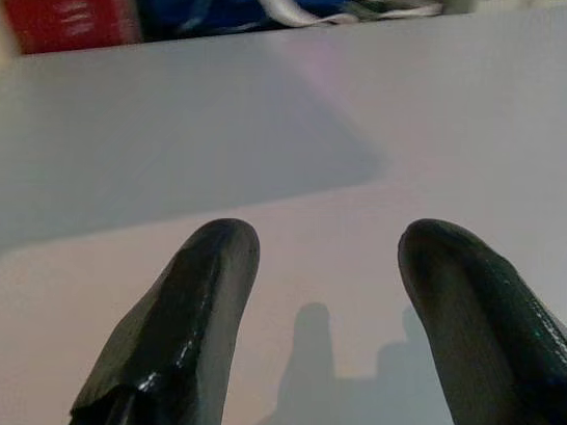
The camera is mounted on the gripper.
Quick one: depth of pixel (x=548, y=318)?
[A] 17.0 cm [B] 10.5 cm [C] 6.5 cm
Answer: [C]
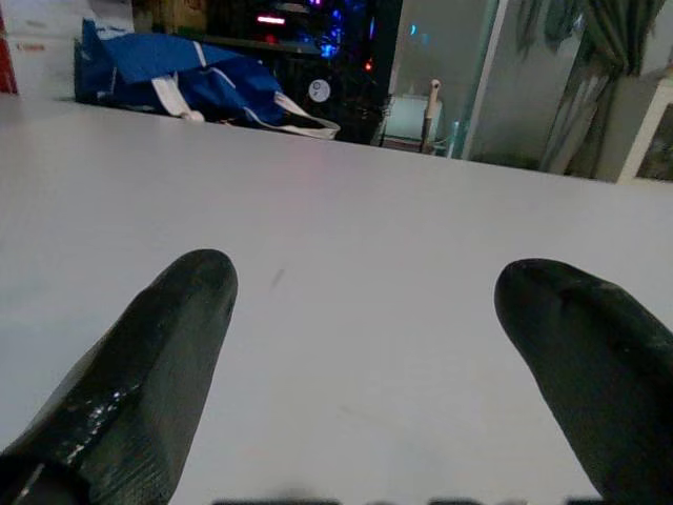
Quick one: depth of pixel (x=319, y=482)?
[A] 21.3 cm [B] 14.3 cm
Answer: [B]
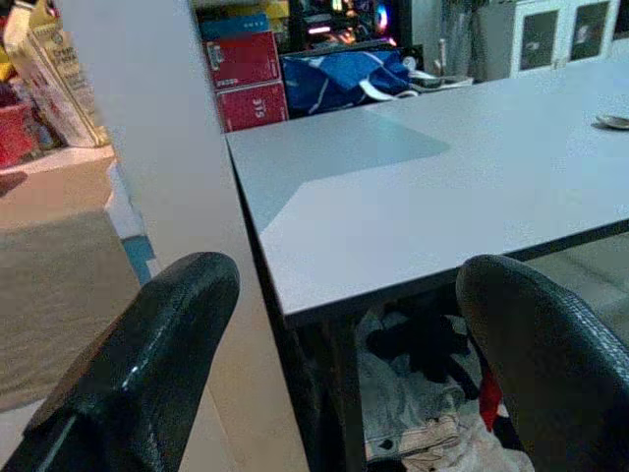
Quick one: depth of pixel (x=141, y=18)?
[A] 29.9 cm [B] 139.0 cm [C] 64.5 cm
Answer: [A]
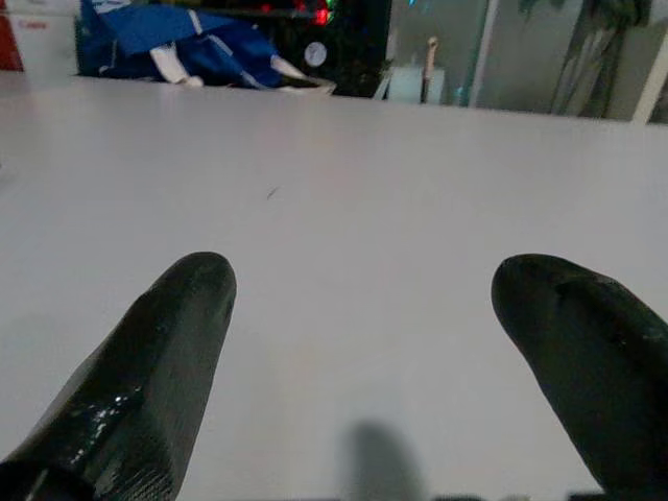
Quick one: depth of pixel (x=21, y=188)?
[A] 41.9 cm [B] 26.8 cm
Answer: [B]
